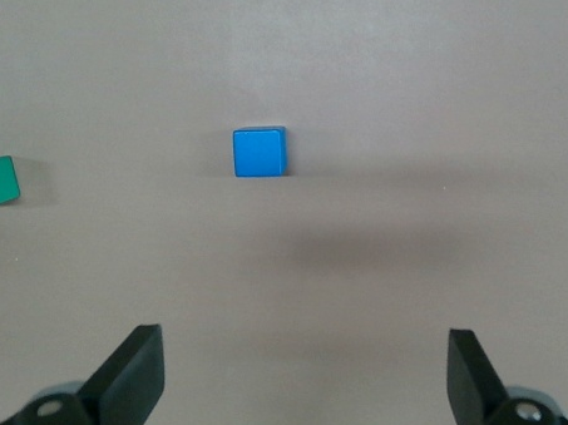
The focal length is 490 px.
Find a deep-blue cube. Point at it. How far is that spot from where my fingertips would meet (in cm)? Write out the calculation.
Where the fingertips would meet: at (309, 339), depth ≈ 16.4 cm
Deep-blue cube: at (261, 152), depth ≈ 50.9 cm
Forward = object depth - fingertip depth = 50.9 - 16.4 = 34.5 cm
Right of the fingertips ≈ -7.3 cm
Down from the fingertips ≈ -7.0 cm
Total distance = √(forward² + right² + down²) = √(34.5² + (-7.3)² + (-7.0)²) = 36.0 cm
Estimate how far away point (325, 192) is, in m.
0.563
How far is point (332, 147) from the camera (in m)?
0.555
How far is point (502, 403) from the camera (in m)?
0.113
